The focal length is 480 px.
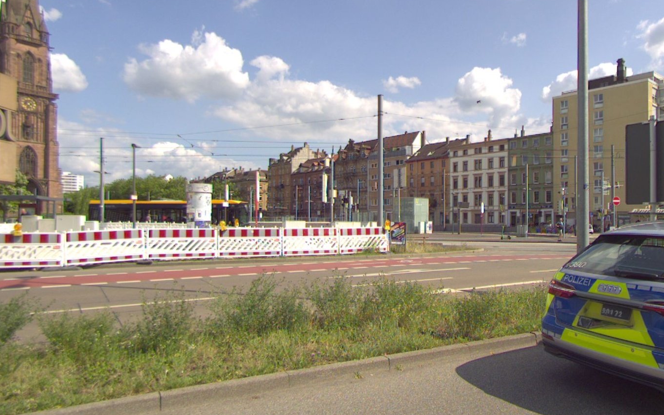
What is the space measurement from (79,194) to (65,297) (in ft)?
233

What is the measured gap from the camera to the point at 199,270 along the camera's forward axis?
13.0 metres

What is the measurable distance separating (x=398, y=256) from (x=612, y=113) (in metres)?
72.4

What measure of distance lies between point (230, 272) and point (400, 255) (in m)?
7.48

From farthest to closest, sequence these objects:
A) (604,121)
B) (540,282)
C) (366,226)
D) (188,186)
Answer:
(604,121) > (188,186) > (366,226) > (540,282)

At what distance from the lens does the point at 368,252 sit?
18.3m

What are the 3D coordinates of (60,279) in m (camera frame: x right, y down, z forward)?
(-6.06, 1.57, 11.65)

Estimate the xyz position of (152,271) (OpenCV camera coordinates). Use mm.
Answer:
(-4527, 1575, 12922)

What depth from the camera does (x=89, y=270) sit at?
525 inches

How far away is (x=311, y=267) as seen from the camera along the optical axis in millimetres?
13704

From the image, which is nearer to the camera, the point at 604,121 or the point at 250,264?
the point at 250,264

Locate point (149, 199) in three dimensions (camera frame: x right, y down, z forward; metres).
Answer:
(-13.89, -0.58, 38.95)

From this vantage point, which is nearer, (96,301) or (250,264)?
(96,301)

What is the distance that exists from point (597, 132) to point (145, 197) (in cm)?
6919

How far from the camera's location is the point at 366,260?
15640mm

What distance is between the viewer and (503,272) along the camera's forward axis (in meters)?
12.5

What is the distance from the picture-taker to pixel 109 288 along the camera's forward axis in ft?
33.9

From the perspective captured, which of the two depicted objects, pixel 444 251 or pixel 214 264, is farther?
pixel 444 251

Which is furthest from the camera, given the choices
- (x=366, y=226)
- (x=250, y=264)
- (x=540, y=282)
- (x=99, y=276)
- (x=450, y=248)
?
(x=450, y=248)

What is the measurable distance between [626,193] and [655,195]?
592 mm

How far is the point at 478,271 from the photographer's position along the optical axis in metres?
12.9

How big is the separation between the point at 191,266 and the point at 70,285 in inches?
148

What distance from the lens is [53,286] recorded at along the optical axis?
10.6 meters
